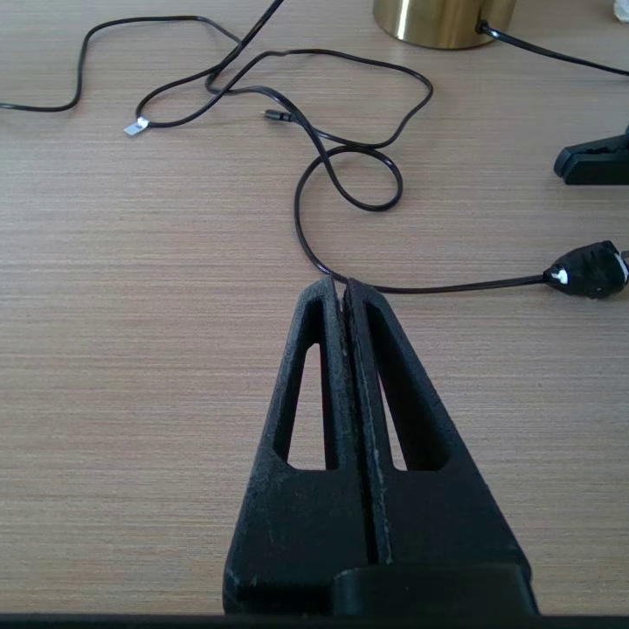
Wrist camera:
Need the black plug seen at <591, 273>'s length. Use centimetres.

4.7 centimetres

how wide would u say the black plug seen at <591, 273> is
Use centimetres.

3.2 centimetres

